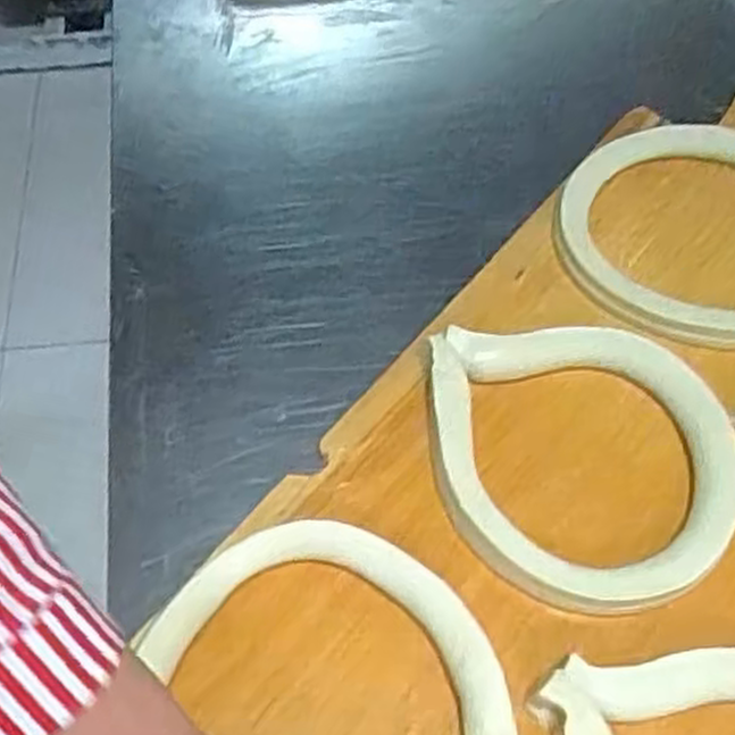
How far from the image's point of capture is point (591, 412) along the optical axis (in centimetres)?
50.3

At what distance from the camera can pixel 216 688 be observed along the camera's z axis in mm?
415

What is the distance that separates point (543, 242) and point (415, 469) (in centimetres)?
19.2

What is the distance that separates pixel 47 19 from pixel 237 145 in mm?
1604

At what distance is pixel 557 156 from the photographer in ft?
2.414

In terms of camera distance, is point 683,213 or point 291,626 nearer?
point 291,626

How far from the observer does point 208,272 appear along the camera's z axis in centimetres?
56.4

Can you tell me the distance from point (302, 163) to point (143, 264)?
0.455ft

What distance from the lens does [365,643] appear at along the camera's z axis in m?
0.425

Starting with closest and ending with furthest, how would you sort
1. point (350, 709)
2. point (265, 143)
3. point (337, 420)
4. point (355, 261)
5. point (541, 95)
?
point (350, 709)
point (337, 420)
point (355, 261)
point (265, 143)
point (541, 95)

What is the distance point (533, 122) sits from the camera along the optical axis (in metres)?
0.729

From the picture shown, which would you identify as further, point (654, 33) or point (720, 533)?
point (654, 33)

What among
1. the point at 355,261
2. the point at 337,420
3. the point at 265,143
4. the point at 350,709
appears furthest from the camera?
the point at 265,143

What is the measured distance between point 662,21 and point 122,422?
594 mm

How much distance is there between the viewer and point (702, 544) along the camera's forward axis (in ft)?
1.462

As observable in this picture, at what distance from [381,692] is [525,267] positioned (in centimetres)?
28.0

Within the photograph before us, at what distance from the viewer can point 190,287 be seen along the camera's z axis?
0.556 meters

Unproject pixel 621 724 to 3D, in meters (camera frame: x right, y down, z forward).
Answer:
(0.113, 0.159, 0.410)

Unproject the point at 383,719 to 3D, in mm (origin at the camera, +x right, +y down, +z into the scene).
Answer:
(7, 157, 411)

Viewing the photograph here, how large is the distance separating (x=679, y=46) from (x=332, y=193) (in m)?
0.371

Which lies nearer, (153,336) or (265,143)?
(153,336)

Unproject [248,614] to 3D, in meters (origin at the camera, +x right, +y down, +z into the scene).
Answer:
(-0.056, 0.115, 0.429)

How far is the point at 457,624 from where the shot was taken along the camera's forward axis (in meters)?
0.424
